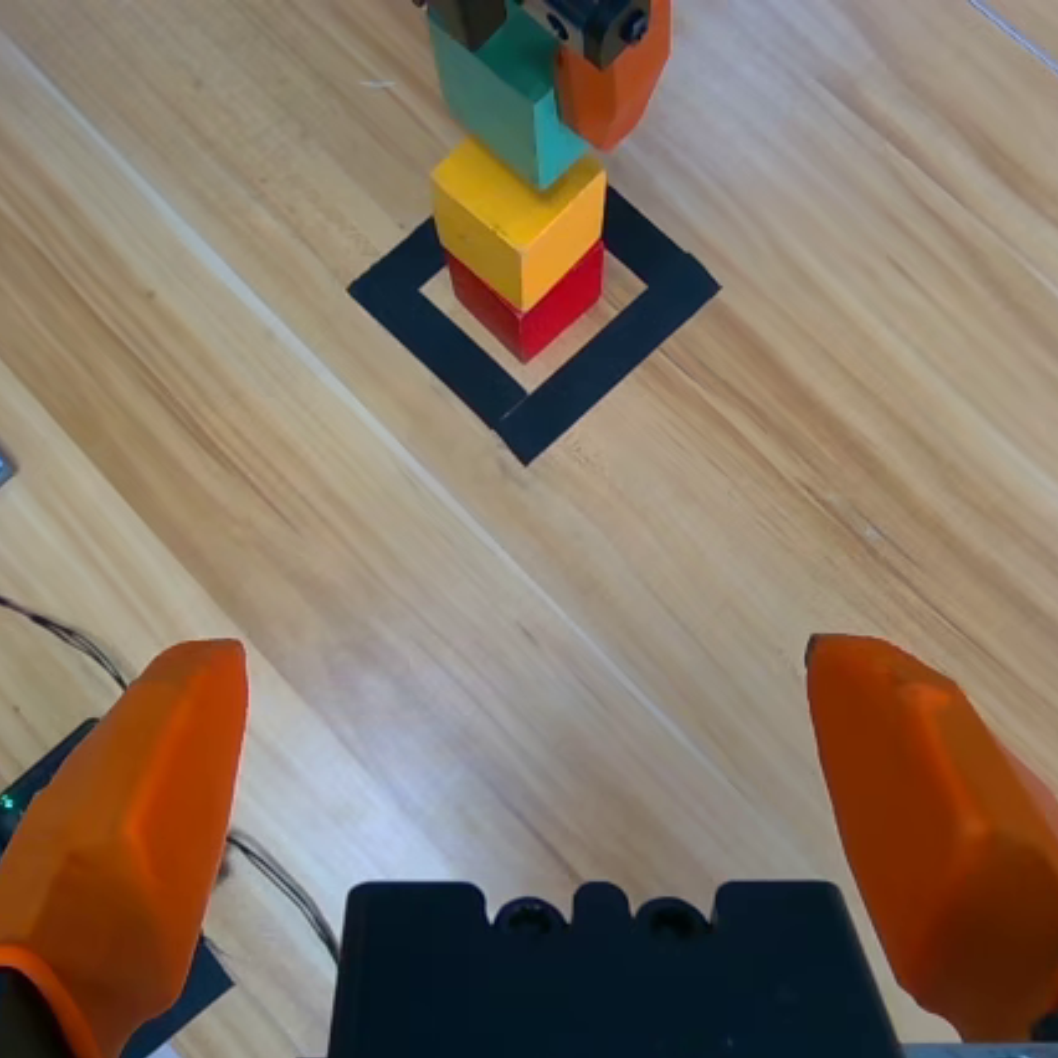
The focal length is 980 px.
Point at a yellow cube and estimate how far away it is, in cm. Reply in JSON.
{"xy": [520, 237], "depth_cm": 29.5}
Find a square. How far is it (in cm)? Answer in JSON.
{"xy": [530, 420], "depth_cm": 36.8}
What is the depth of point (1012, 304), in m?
0.360
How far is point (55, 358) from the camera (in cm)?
38.5
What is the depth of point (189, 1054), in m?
0.341
